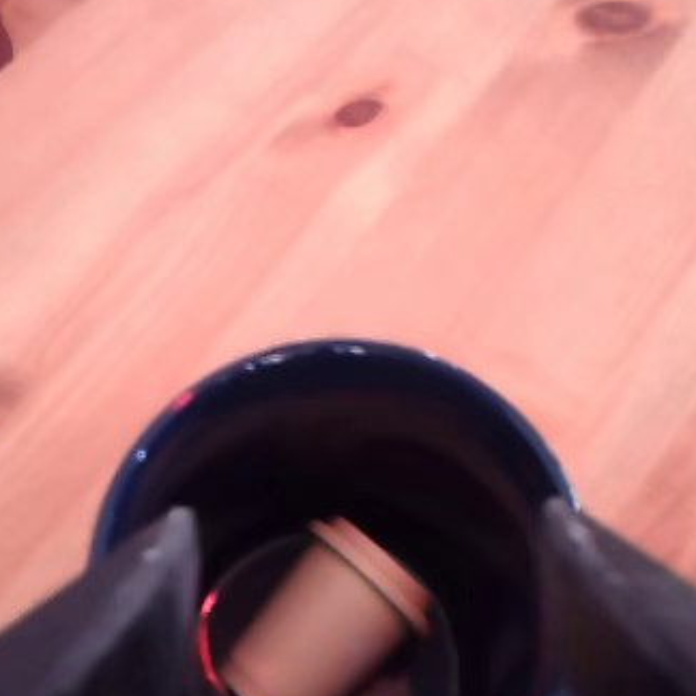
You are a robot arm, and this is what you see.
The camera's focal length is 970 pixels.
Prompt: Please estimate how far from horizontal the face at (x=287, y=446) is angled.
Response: 87 deg

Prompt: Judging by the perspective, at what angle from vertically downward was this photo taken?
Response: 29 deg

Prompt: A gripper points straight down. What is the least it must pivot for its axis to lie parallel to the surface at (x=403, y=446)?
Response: 5 deg

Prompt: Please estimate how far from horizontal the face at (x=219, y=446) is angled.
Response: 86 deg

